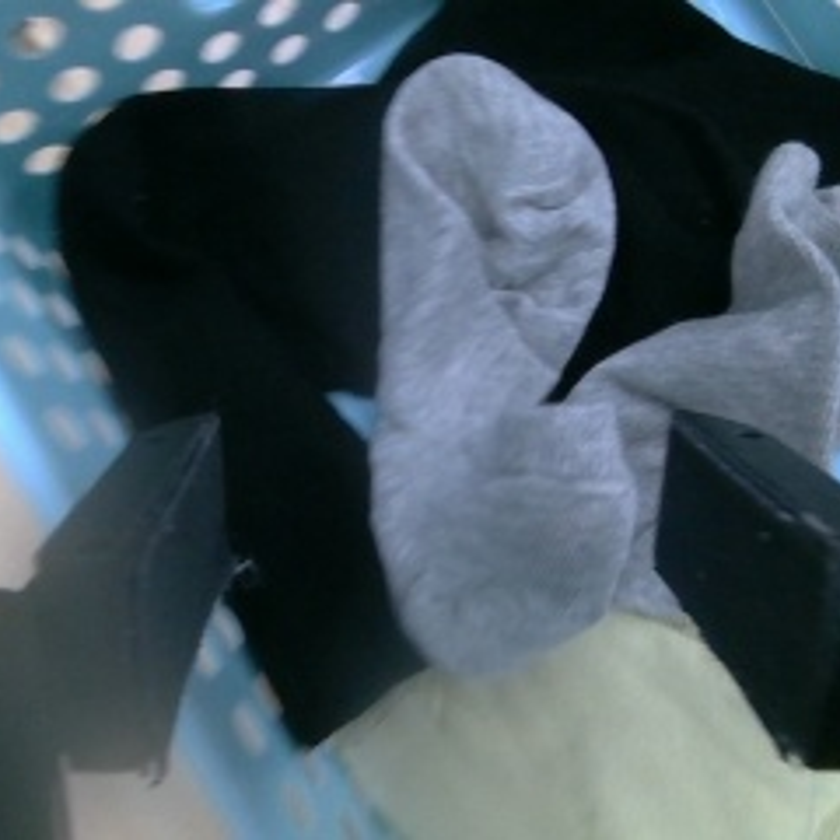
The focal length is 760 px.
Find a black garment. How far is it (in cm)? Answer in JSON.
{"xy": [222, 180], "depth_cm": 18.9}
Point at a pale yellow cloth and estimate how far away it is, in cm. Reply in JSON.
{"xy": [603, 743], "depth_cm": 18.8}
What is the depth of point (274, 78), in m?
0.19
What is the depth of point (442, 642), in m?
0.16
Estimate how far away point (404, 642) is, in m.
0.17
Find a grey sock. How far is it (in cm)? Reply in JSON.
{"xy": [502, 484], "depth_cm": 15.5}
